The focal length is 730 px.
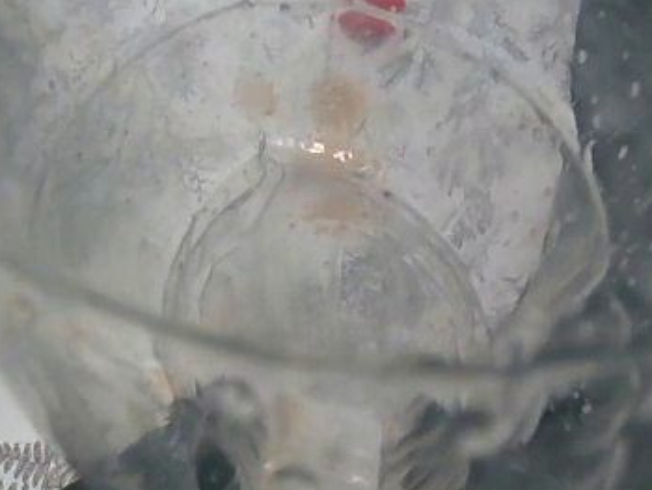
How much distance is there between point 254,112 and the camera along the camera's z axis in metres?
0.31

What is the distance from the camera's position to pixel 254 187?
292 millimetres

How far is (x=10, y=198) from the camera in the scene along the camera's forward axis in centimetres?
28.1

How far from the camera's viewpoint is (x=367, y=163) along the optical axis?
0.983 feet

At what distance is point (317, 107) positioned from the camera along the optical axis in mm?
310

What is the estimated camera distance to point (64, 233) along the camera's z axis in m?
0.28

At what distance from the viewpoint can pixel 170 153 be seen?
0.968 ft

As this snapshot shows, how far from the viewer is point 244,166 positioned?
0.969ft
